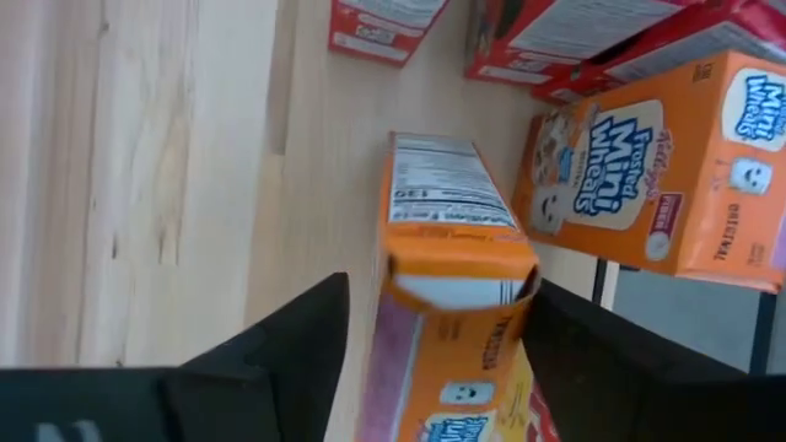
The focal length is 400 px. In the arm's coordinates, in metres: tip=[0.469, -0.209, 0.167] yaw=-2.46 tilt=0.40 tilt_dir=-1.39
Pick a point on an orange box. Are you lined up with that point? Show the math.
Orange box: pixel (651, 188)
Going straight down, the gripper lands at: (433, 291)
Gap right in the picture ≈ 0.084 m
Gap up in the picture ≈ 0.030 m
Picture right, in the arm's axes = (cos(yaw), sin(yaw)) = (cos(-2.46), sin(-2.46)) = (-0.777, -0.630)
Picture up, in the arm's axes = (-sin(yaw), cos(yaw)) = (0.630, -0.777)
Move = gap right * picture right + gap up * picture up = 0.084 * (-0.777, -0.630) + 0.030 * (0.630, -0.777) = (-0.046, -0.076) m
Goal = tip + move = (0.469, -0.209) + (-0.046, -0.076) = (0.423, -0.285) m
Distance to move = sqrt((-0.046)^2 + (-0.076)^2) = 0.089 m
Lined up (within 0.02 m)? 0.089 >= 0.02, so no
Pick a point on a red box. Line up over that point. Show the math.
Red box: pixel (738, 25)
Going straight down, the gripper lands at: (433, 291)
Gap right in the picture ≈ 0.097 m
Gap up in the picture ≈ 0.080 m
Picture right, in the arm's axes = (cos(yaw), sin(yaw)) = (cos(-2.46), sin(-2.46)) = (-0.777, -0.630)
Picture up, in the arm's axes = (-sin(yaw), cos(yaw)) = (0.630, -0.777)
Move = gap right * picture right + gap up * picture up = 0.097 * (-0.777, -0.630) + 0.080 * (0.630, -0.777) = (-0.025, -0.123) m
Goal = tip + move = (0.469, -0.209) + (-0.025, -0.123) = (0.444, -0.332) m
Distance to move = sqrt((-0.025)^2 + (-0.123)^2) = 0.126 m
Lined up to begin with (within 0.02 m)? 0.126 >= 0.02, so no
